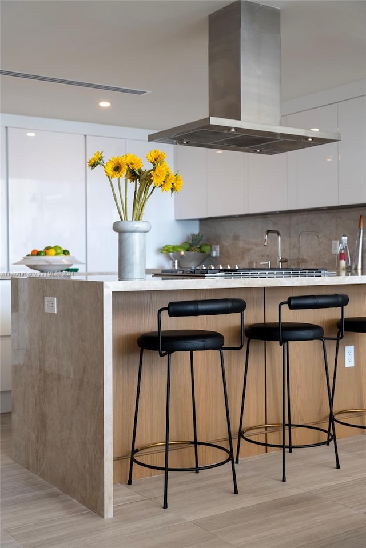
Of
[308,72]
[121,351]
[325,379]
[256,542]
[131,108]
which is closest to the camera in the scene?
[256,542]

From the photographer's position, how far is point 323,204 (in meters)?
5.05

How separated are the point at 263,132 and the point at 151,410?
63.7 inches

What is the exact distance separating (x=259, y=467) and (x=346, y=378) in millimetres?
924

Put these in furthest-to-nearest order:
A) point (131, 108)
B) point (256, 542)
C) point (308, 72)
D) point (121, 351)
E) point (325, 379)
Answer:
point (131, 108), point (308, 72), point (325, 379), point (121, 351), point (256, 542)

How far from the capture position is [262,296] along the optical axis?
11.5 feet

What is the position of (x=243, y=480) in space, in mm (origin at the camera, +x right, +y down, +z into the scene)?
(288, 980, 3031)

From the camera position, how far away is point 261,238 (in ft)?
20.3

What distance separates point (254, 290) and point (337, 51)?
173 cm

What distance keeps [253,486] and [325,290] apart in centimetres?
126

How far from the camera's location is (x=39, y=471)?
10.3 feet

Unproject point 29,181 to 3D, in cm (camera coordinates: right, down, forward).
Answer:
(-144, -87, 601)

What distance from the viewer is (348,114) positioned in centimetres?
482

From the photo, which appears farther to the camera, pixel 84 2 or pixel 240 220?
pixel 240 220

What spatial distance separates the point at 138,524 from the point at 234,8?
8.53 ft

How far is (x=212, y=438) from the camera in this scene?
333 cm

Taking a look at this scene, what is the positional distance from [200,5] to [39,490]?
8.39 ft

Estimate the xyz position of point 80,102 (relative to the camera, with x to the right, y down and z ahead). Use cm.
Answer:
(-86, -144, 536)

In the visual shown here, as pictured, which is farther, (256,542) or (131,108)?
(131,108)

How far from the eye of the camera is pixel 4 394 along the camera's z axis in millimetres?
4551

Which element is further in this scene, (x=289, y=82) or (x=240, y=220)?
(x=240, y=220)

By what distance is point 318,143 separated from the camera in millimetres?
3896

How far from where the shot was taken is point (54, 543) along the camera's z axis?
2340mm
